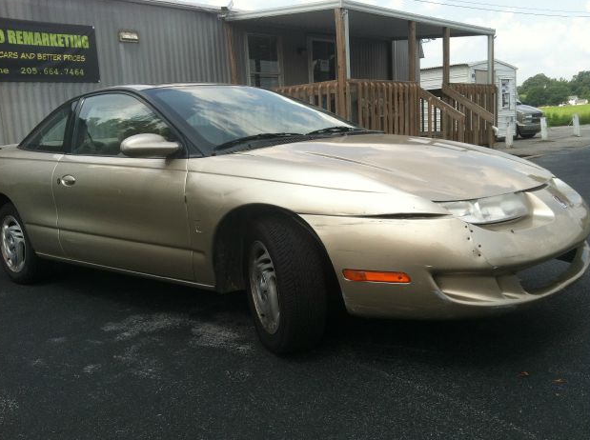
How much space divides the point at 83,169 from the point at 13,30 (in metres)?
5.69

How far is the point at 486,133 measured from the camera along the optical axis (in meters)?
14.5

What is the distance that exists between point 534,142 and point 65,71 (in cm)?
1572

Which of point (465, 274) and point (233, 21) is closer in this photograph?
point (465, 274)

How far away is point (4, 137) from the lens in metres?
8.56

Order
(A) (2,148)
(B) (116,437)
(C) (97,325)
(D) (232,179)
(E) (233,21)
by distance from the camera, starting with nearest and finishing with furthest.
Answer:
(B) (116,437) < (D) (232,179) < (C) (97,325) < (A) (2,148) < (E) (233,21)

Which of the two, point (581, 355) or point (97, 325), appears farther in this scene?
point (97, 325)

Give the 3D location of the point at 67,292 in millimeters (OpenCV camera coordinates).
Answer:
(-1735, 555, 4538)

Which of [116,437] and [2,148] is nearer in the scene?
[116,437]

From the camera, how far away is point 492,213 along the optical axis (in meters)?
2.65

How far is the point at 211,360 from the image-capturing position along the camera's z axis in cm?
308

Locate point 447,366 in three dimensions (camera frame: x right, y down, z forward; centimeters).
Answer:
(72, 69, 281)

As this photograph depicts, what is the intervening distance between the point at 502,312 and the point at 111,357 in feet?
6.58

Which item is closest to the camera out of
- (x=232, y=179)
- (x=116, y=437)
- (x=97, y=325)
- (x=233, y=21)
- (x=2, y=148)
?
(x=116, y=437)

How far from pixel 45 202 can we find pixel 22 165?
48 centimetres

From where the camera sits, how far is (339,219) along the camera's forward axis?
2681 mm

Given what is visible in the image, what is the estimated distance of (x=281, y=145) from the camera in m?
3.40

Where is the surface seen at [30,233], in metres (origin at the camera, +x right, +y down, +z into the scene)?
(-2.02, 0.11, 4.54)

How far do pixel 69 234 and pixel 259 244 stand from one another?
1.78 m

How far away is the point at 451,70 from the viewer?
72.9ft

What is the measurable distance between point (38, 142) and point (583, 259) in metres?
3.94

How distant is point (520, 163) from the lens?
339 centimetres

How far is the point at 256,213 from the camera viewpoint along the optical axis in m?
3.08
